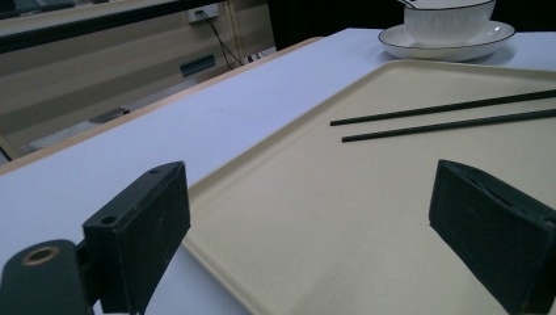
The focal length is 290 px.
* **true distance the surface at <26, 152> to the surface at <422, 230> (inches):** 56.5
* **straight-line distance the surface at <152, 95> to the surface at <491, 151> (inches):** 55.1
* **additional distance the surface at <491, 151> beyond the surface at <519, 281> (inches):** 6.3
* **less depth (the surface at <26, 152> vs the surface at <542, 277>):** surface at <542, 277>
